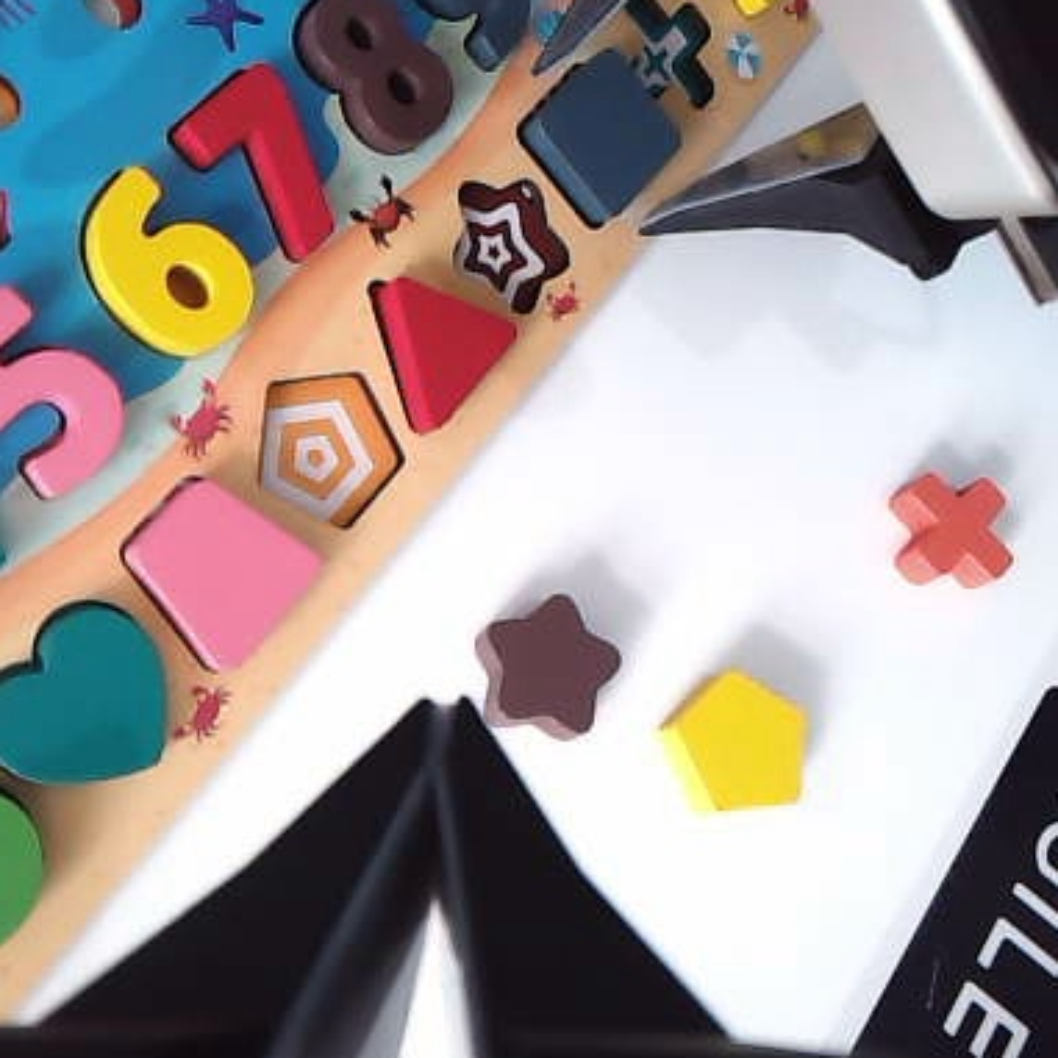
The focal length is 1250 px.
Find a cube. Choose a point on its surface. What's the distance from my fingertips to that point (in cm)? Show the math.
Where the fingertips would meet: at (454, 736), depth ≈ 13.7 cm
Cube: at (598, 134), depth ≈ 32.7 cm
Ahead = object depth - fingertip depth = 32.7 - 13.7 = 19.0 cm
Right of the fingertips ≈ 3.0 cm
Down from the fingertips ≈ -12.8 cm
Straight-line distance = sqrt(ahead^2 + right^2 + down^2) = sqrt(19.0^2 + 3.0^2 + (-12.8)^2) = 23.1 cm
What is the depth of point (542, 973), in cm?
8.6
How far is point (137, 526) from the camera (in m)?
0.264
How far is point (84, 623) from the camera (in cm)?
25.2
